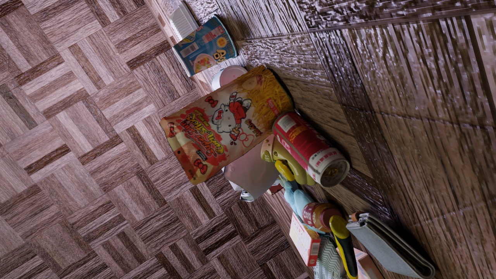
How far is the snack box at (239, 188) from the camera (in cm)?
98.2
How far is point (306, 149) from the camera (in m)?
0.503
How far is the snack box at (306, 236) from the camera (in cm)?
93.8
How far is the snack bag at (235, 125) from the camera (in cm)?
59.0
